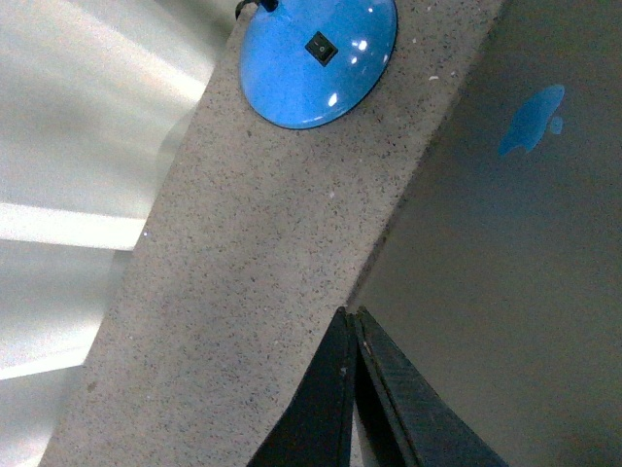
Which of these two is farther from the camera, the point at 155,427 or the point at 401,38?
the point at 155,427

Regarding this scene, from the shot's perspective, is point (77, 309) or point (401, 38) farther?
point (77, 309)

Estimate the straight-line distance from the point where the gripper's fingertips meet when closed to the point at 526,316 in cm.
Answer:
16.4

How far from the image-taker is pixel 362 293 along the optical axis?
0.882 ft

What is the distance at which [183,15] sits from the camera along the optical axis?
1.148 ft

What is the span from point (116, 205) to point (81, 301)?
11.0 centimetres

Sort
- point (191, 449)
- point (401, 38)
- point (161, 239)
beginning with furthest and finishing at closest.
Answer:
point (161, 239), point (191, 449), point (401, 38)

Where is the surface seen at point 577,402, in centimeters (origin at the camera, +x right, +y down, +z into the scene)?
(14.0, 8.5, 20.1)

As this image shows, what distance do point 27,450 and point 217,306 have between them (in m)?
0.30

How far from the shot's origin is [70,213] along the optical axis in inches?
12.71

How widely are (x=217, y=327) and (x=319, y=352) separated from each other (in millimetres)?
271

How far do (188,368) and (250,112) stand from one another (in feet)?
0.77

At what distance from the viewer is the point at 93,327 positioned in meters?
0.41

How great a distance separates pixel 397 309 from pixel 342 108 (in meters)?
0.15

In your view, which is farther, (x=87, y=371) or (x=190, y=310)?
(x=87, y=371)

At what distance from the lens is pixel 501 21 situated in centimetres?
24.7

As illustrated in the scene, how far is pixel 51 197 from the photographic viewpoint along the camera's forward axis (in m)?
0.31

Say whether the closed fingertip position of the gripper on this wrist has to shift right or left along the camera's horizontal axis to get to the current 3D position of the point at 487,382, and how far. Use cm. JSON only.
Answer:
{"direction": "right", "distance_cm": 9.4}

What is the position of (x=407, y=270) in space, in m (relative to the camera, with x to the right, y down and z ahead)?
(0.064, 0.020, 0.255)

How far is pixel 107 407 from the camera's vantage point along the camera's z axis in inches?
15.33

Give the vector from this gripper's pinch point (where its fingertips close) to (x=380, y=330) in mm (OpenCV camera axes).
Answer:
(7, -1, -13)

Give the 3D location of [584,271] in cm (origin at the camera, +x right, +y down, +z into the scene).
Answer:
(14.8, 1.7, 20.7)

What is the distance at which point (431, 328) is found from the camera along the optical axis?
0.24 m

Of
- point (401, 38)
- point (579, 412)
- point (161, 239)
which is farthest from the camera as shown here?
point (161, 239)

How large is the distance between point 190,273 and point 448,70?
267mm

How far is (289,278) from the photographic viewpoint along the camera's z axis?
304mm

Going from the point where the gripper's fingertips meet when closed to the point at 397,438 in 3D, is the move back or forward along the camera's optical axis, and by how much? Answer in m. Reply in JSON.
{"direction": "back", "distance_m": 0.038}
